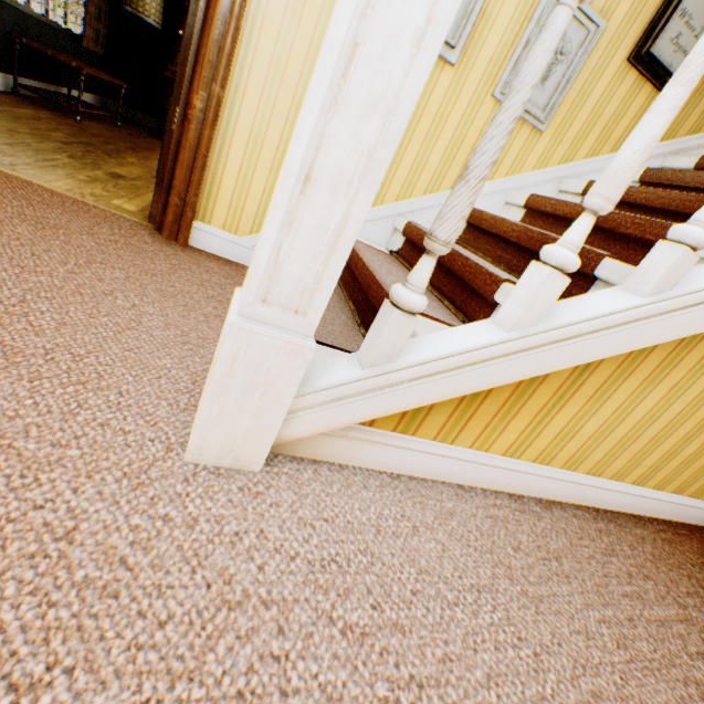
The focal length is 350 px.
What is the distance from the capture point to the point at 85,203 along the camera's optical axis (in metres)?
2.10

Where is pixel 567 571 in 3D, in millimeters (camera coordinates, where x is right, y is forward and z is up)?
(723, 1183, -737)

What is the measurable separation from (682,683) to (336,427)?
3.99 ft

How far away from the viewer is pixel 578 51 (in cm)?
212

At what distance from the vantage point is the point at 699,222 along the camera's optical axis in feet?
3.09

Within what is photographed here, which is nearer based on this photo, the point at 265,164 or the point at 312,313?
the point at 312,313

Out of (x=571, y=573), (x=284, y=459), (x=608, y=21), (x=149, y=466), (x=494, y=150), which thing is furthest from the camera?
(x=608, y=21)

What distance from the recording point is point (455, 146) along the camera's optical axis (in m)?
2.27

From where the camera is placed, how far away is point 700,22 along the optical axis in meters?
2.17

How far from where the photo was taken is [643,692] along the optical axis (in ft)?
3.01

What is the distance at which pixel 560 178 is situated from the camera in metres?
2.51

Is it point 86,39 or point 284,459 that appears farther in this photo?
point 86,39

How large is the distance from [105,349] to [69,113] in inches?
198

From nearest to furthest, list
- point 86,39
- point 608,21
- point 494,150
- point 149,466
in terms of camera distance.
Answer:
point 494,150 < point 149,466 < point 608,21 < point 86,39

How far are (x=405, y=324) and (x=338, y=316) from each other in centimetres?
72

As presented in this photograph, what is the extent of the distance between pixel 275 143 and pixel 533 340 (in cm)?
188

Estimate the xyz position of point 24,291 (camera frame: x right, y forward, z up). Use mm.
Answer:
(-1116, 1210, 208)

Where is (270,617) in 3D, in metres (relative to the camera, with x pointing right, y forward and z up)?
(-0.16, 0.70, -0.53)

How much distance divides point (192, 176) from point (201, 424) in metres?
1.72

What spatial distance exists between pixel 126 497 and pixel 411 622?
0.70m

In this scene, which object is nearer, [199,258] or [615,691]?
[615,691]

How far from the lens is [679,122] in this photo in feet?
8.11

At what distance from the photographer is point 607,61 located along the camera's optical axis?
7.19ft
